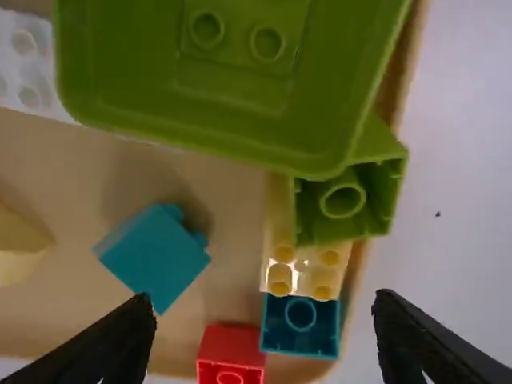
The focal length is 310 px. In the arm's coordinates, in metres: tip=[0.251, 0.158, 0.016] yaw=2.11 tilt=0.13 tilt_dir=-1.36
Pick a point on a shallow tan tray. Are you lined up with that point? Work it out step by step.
Shallow tan tray: at (82, 179)
Where the gripper would land: (271, 267)
Offset right in the picture ~ -0.082 m
Offset up in the picture ~ 0.023 m
Picture right, in the arm's axes = (cos(yaw), sin(yaw)) = (cos(2.11), sin(2.11)) = (-0.513, 0.858)
Picture up, in the arm's axes = (-sin(yaw), cos(yaw)) = (-0.858, -0.513)
Move = offset right * picture right + offset up * picture up = -0.082 * (-0.513, 0.858) + 0.023 * (-0.858, -0.513) = (0.022, -0.082) m
Target = tip + move = (0.251, 0.158) + (0.022, -0.082) = (0.273, 0.076) m
Length of the move = sqrt(0.022**2 + (-0.082)**2) = 0.085 m
Lined up (within 0.02 m)? 0.085 >= 0.02, so no
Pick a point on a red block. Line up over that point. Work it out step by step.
Red block: at (230, 358)
Where the gripper would land: (271, 267)
Offset right in the picture ~ -0.019 m
Offset up in the picture ~ -0.056 m
Picture right, in the arm's axes = (cos(yaw), sin(yaw)) = (cos(2.11), sin(2.11)) = (-0.513, 0.858)
Picture up, in the arm's axes = (-sin(yaw), cos(yaw)) = (-0.858, -0.513)
Move = offset right * picture right + offset up * picture up = -0.019 * (-0.513, 0.858) + (-0.056) * (-0.858, -0.513) = (0.058, 0.012) m
Target = tip + move = (0.251, 0.158) + (0.058, 0.012) = (0.309, 0.170) m
Length of the move = sqrt(0.058**2 + 0.012**2) = 0.059 m
Lined up before moving (within 0.02 m)? 0.059 >= 0.02, so no
